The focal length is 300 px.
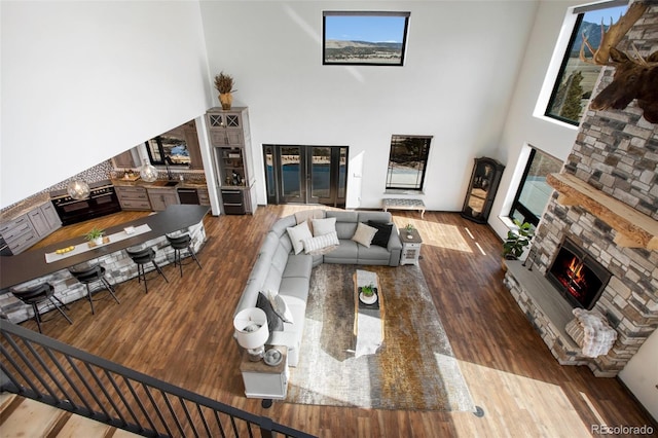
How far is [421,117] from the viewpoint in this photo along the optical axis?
730 centimetres

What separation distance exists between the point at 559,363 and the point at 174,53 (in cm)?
808

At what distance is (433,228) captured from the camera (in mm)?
7625

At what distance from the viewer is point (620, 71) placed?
11.4 feet

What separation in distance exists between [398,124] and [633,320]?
5.54 metres

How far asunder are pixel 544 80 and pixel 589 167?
258cm

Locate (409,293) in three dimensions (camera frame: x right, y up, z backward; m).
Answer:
(1.48, -1.37, -5.53)

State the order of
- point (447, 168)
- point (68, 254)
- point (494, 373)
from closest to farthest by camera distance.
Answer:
point (494, 373) → point (68, 254) → point (447, 168)

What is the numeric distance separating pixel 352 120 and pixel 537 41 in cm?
408

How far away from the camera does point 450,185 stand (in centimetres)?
805

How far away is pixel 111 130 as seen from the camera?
4.07 metres

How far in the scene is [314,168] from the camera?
8156 mm

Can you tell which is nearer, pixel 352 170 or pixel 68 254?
pixel 68 254

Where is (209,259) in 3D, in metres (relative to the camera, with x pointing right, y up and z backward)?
(-2.53, -0.86, -6.37)

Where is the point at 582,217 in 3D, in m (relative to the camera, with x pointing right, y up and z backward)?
(3.70, 0.02, -4.40)

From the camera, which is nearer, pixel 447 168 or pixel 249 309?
pixel 249 309

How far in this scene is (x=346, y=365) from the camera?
4219 mm

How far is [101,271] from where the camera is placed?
16.4ft

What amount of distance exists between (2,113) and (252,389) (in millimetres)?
3846

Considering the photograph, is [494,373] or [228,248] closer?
[494,373]

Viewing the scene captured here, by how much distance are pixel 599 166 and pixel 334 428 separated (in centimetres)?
490

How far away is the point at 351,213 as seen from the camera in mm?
6469

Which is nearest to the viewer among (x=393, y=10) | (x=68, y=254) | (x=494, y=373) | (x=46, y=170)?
(x=46, y=170)
